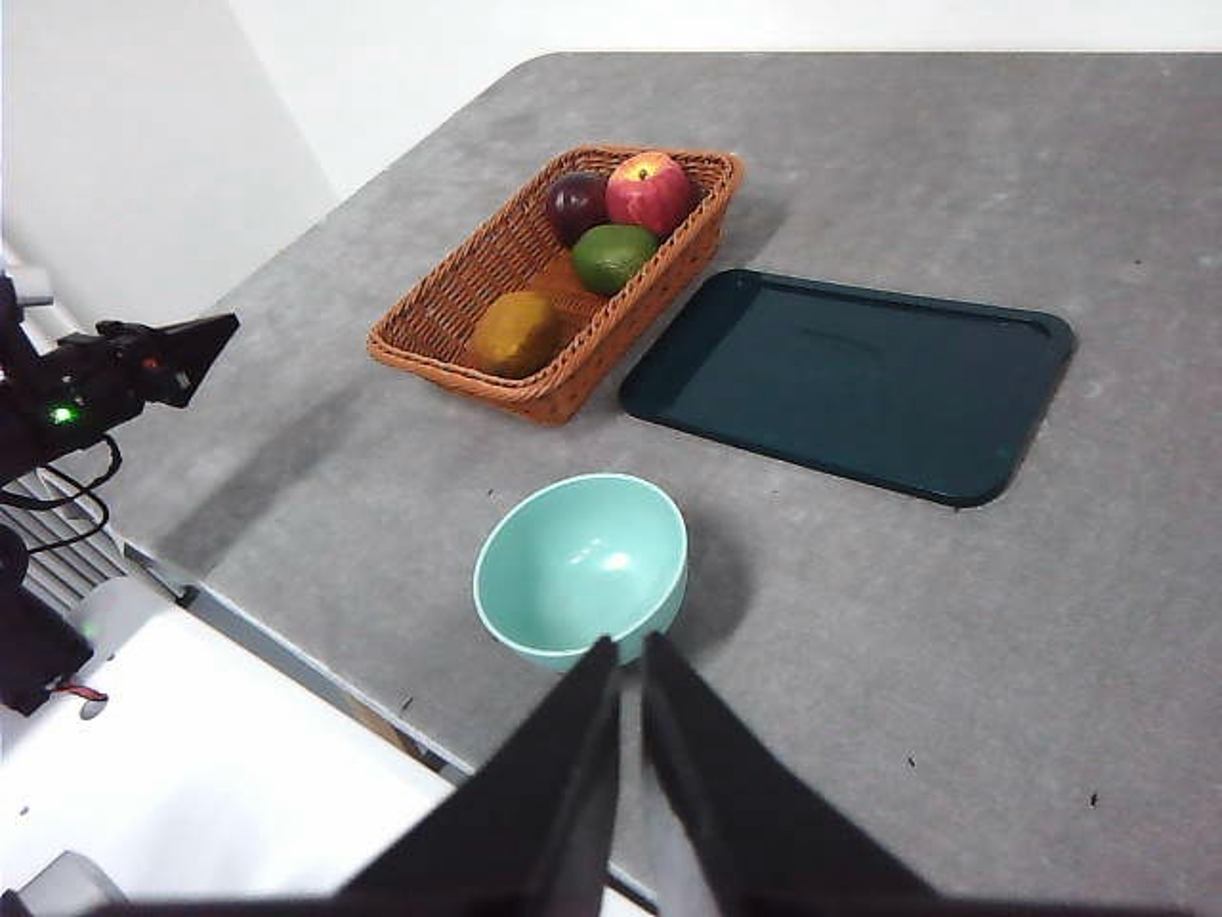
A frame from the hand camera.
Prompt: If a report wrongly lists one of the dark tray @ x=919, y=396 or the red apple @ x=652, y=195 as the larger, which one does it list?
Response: The red apple.

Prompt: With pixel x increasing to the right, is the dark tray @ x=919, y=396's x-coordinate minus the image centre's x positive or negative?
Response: Positive.

